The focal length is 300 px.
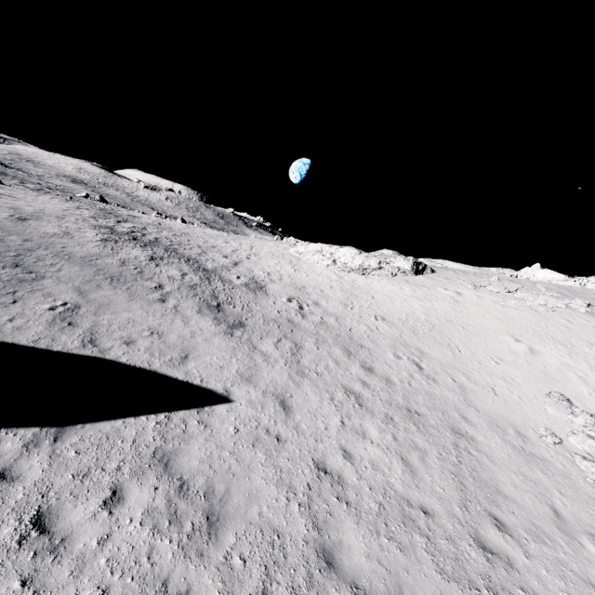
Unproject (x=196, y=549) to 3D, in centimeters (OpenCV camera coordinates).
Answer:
(-183, 458, 540)

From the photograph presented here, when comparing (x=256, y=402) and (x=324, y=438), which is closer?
(x=324, y=438)

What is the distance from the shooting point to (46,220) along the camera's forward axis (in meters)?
20.1

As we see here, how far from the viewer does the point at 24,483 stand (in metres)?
5.58

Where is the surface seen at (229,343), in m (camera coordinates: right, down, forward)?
(-2.89, 1.95, 12.60)

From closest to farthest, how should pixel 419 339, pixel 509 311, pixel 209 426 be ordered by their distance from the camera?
pixel 209 426 < pixel 419 339 < pixel 509 311

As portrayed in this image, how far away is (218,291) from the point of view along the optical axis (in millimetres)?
17719

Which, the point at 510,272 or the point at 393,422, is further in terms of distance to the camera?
the point at 510,272

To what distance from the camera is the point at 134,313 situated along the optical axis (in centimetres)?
1238

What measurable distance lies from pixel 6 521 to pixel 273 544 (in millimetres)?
4646

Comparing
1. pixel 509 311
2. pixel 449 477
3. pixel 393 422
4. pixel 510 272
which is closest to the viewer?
pixel 449 477

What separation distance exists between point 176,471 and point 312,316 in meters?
12.2

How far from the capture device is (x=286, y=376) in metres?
11.5

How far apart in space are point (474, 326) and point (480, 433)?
10.9 metres

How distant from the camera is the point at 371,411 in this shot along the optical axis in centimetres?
1097

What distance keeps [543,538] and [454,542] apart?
2.70 meters

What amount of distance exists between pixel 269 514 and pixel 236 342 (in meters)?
7.27

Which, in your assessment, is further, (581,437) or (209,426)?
(581,437)

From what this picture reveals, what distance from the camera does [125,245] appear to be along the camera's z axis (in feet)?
67.2

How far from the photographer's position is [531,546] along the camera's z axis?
7.33 meters

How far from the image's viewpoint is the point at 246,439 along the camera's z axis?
323 inches

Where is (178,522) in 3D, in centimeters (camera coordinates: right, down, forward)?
(-228, 434, 573)

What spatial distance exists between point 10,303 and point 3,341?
2.38 metres
